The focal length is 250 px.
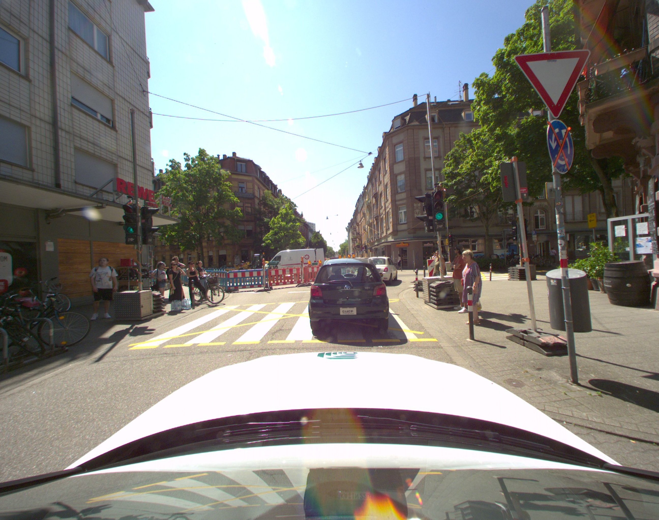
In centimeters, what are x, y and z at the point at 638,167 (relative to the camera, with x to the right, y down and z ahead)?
(643, -190, 521)

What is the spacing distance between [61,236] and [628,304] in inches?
651

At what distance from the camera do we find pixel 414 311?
6.71m

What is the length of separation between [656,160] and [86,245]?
660 inches

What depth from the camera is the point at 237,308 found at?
27.0 ft

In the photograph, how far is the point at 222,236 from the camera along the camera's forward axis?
35104mm

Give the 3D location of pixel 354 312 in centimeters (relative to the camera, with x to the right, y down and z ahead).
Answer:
(38, 99, 461)

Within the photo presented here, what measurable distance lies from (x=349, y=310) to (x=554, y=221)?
32.7 m

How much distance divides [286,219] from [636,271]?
1261 inches

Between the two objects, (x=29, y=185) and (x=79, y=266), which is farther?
(x=79, y=266)

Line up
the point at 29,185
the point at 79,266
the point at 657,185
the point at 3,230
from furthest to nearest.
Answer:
the point at 79,266 > the point at 3,230 > the point at 29,185 > the point at 657,185

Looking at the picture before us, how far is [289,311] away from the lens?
709 centimetres

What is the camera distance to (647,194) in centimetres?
509

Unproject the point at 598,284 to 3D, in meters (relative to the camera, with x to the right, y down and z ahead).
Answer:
(6.26, 0.61, 5.84)

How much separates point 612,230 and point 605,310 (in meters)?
3.50

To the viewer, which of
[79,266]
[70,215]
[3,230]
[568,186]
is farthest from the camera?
[568,186]

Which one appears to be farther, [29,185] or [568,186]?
[568,186]

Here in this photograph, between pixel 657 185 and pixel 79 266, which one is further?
pixel 79 266

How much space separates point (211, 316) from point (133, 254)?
7.73 m

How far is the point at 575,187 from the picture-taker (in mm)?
12833

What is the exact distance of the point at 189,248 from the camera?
3690 centimetres

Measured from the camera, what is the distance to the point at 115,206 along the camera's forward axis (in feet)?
28.6

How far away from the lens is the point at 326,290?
15.8 ft
